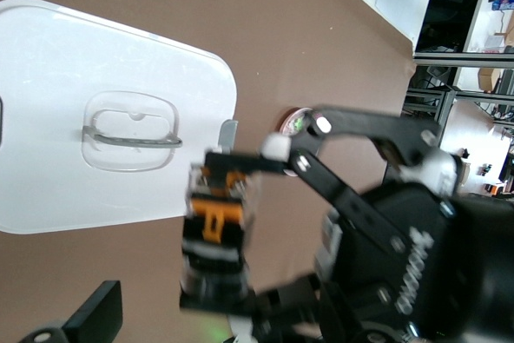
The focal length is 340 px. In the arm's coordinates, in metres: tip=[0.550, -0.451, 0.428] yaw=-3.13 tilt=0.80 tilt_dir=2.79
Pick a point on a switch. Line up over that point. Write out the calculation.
Switch: at (214, 233)
Spot straight below the gripper: (205, 288)
Error right in the picture: about 0.008 m
Error up in the picture: about 0.029 m
Picture right, in the arm's axes = (cos(yaw), sin(yaw)) = (cos(-3.13), sin(-3.13)) = (-1.000, -0.012)
Picture up, in the arm's axes = (-sin(yaw), cos(yaw)) = (0.012, -1.000)
Move = error right * picture right + error up * picture up = 0.008 * (-1.000, -0.012) + 0.029 * (0.012, -1.000) = (-0.008, -0.029) m
Goal = tip + move = (0.550, -0.451) + (-0.008, -0.029) = (0.542, -0.480) m
Distance to move = sqrt((-0.008)^2 + (-0.029)^2) = 0.030 m
Already lined up (within 0.02 m)? 0.030 >= 0.02, so no
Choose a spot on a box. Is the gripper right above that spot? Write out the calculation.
Box: at (66, 179)
Spot straight below the gripper: (205, 288)
Error right in the picture: about 0.015 m (measured in the arm's xy plane; from this camera angle, the point appears left of the landing spot)
Error up in the picture: about -0.013 m (measured in the arm's xy plane; from this camera angle, the point appears above the landing spot)
Picture right, in the arm's axes = (cos(yaw), sin(yaw)) = (cos(-3.13), sin(-3.13)) = (-1.000, -0.012)
Picture up, in the arm's axes = (-sin(yaw), cos(yaw)) = (0.012, -1.000)
Move = error right * picture right + error up * picture up = 0.015 * (-1.000, -0.012) + (-0.013) * (0.012, -1.000) = (-0.015, 0.013) m
Goal = tip + move = (0.550, -0.451) + (-0.015, 0.013) = (0.535, -0.438) m
Distance to move = sqrt((-0.015)^2 + 0.013^2) = 0.01985 m
Lined up (within 0.02 m)? 0.01985 < 0.02, so yes
